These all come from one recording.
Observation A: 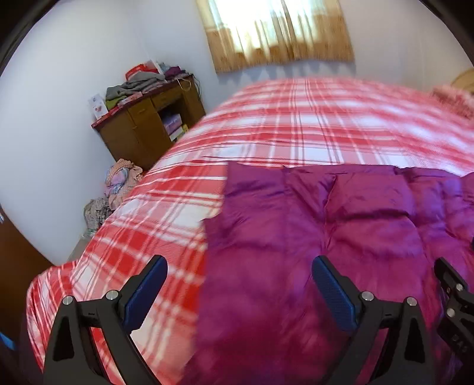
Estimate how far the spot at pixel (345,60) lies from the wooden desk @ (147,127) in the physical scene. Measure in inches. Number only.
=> 80.2
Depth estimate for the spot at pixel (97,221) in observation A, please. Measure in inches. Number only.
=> 48.7
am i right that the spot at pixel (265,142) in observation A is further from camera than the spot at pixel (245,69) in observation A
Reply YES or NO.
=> NO
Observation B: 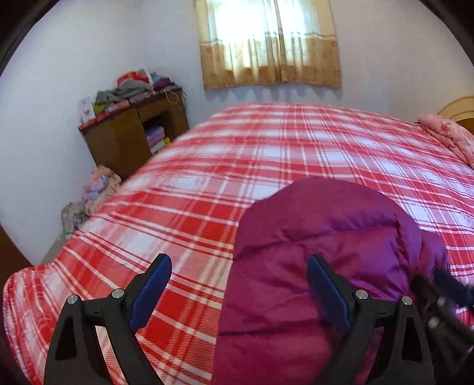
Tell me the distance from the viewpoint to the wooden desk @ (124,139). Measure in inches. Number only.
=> 50.1
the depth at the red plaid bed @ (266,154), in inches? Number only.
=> 16.5
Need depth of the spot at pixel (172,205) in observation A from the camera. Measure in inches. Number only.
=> 10.5
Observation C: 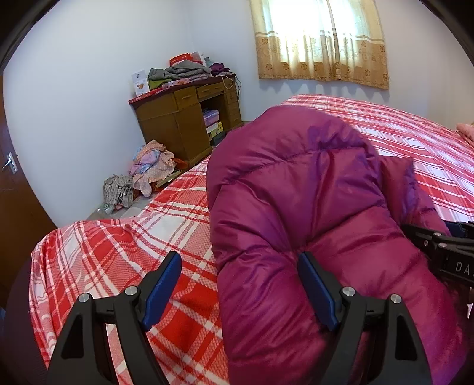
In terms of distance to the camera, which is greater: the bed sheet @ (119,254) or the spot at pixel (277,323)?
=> bed sheet @ (119,254)
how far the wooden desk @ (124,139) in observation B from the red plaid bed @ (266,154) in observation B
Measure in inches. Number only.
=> 55.9
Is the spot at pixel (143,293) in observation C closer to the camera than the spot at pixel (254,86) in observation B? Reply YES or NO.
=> YES
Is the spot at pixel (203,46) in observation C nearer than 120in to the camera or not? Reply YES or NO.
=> YES
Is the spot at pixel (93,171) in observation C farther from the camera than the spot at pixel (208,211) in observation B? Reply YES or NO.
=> YES
